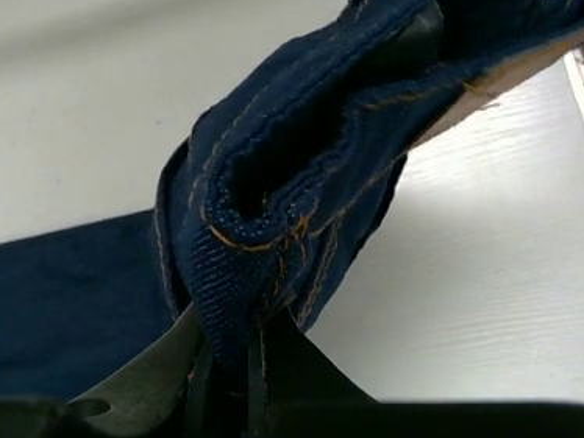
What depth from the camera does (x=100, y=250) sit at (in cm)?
42.9

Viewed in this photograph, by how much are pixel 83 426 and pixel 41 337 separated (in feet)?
1.37

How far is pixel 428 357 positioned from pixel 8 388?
0.921 feet

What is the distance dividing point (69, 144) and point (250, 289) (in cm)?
38.8

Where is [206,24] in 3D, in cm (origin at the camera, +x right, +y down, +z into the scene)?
(-6.3, -14.5, 45.3)

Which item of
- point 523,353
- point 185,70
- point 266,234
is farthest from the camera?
point 185,70

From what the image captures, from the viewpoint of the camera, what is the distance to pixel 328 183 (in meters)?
0.11

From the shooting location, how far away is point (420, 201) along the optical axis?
41.6 centimetres

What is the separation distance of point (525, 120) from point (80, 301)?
325mm

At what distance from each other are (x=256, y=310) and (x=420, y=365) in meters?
0.31

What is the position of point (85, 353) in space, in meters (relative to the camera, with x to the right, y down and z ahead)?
(-0.140, 0.090, 0.411)

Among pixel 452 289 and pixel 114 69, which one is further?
pixel 114 69

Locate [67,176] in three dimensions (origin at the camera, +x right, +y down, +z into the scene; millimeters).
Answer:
(-166, -31, 450)

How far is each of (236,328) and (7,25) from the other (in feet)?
1.51

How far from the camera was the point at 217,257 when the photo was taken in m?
0.10

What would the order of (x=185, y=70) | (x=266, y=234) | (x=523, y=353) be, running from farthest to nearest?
(x=185, y=70) > (x=523, y=353) > (x=266, y=234)

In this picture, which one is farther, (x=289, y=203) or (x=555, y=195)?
(x=555, y=195)

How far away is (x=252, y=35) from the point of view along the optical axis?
447 millimetres

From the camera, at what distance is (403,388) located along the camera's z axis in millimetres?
400

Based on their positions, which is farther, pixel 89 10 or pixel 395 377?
pixel 89 10

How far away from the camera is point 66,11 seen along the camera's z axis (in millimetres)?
470

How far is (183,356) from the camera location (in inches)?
3.66

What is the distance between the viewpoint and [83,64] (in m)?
0.46
